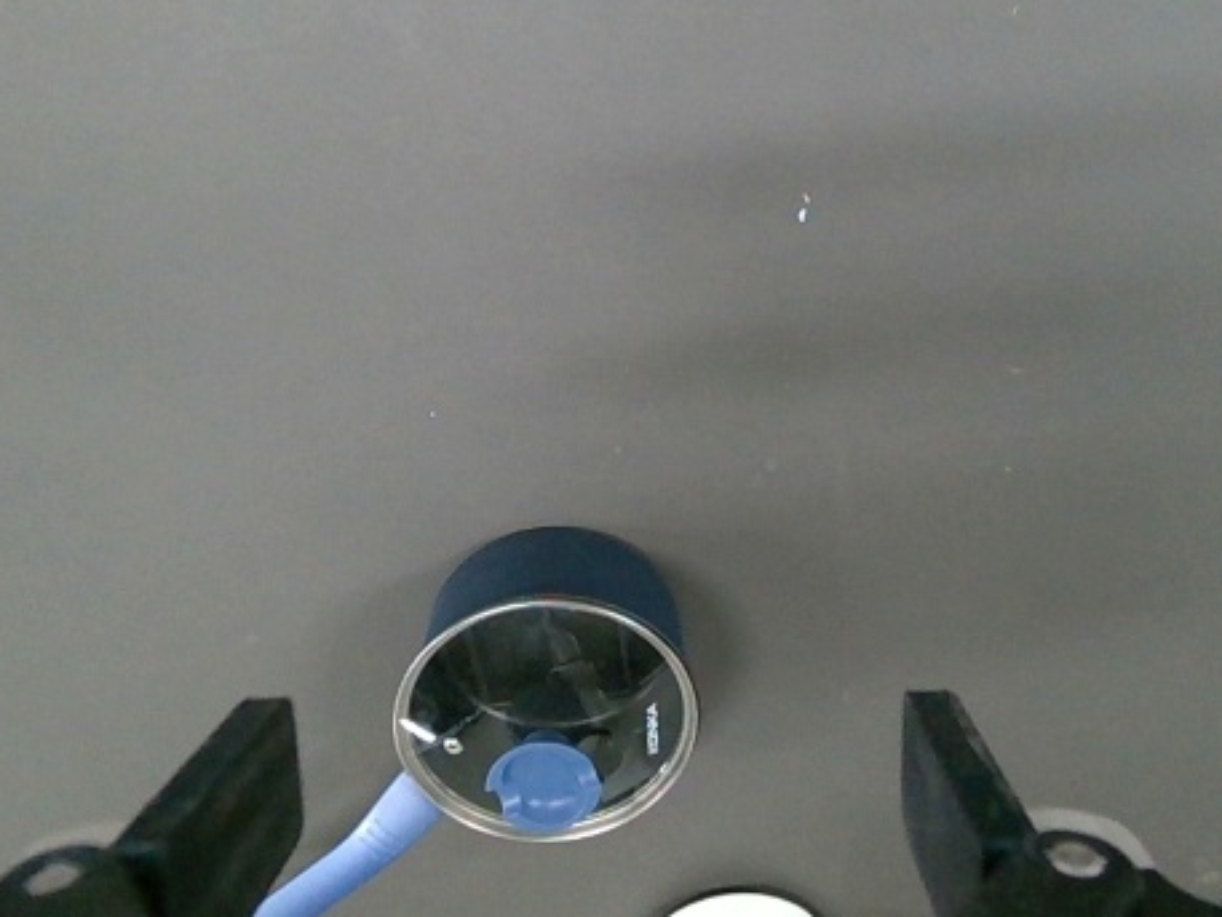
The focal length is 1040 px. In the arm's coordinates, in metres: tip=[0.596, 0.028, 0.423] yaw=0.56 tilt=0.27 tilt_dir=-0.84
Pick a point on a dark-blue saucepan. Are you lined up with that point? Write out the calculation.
Dark-blue saucepan: at (549, 683)
Going straight down, the gripper lands at: (612, 217)
Error right in the picture: about -0.045 m
Error up in the picture: about -0.256 m
Picture right, in the arm's axes = (cos(yaw), sin(yaw)) = (cos(0.56), sin(0.56)) = (0.847, 0.531)
Picture up, in the arm's axes = (-sin(yaw), cos(yaw)) = (-0.531, 0.847)
Move = error right * picture right + error up * picture up = -0.045 * (0.847, 0.531) + (-0.256) * (-0.531, 0.847) = (0.098, -0.241) m
Target = tip + move = (0.596, 0.028) + (0.098, -0.241) = (0.694, -0.213) m
Length of the move = sqrt(0.098^2 + (-0.241)^2) = 0.260 m
Lined up (within 0.02 m)? 0.260 >= 0.02, so no
